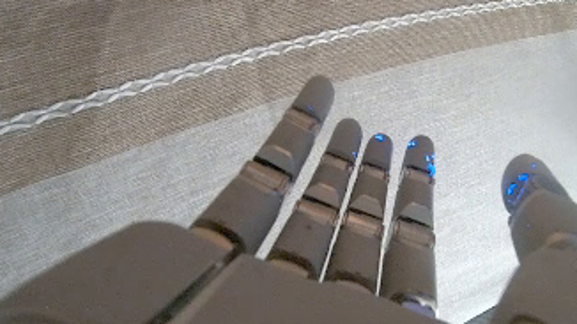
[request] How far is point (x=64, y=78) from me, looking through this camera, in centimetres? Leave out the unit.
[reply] 41.1
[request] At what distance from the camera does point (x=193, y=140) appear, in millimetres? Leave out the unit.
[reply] 458
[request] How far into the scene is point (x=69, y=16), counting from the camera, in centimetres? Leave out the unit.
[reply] 39.9
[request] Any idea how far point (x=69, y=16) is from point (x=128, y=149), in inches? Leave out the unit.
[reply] 4.5
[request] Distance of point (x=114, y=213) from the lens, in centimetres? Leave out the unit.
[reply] 45.6
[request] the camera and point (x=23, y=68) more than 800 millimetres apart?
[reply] No.
